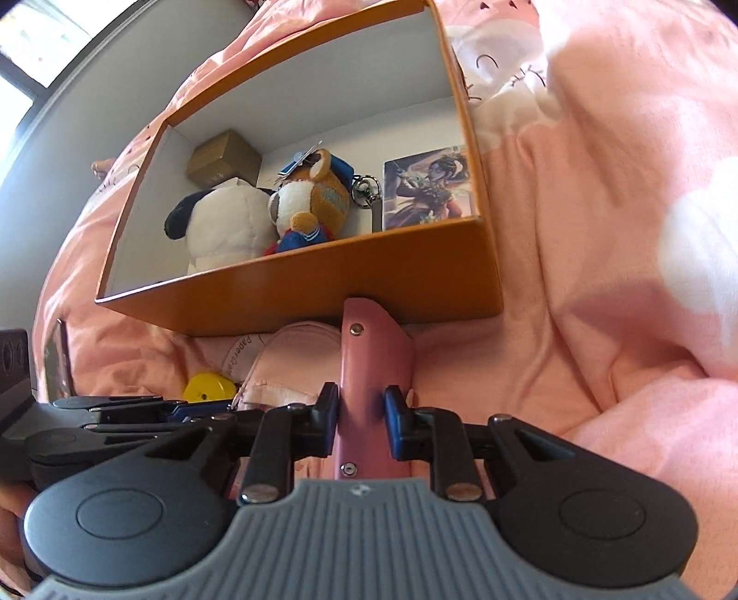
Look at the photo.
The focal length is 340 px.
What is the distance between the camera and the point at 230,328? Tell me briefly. About 26.1 cm.
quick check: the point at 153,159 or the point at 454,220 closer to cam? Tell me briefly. The nearer one is the point at 454,220.
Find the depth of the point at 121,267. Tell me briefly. Close to 24.9 cm.
